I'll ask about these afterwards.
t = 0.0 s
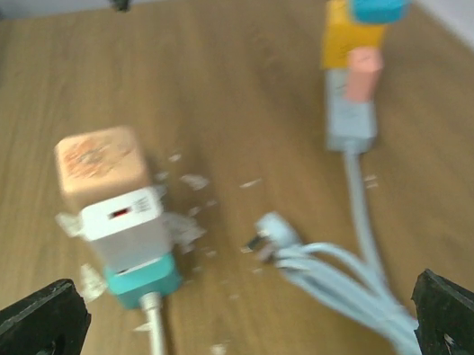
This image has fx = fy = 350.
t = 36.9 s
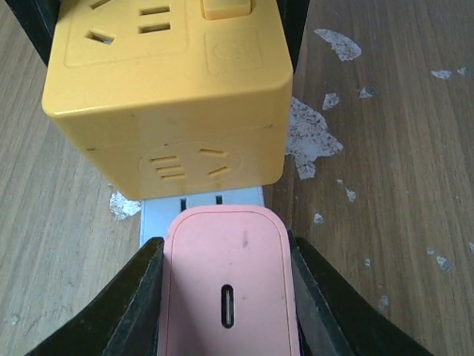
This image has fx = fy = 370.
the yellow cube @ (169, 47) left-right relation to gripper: left
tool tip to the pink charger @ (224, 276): 2.0 cm
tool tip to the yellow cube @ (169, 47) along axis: 1.7 cm
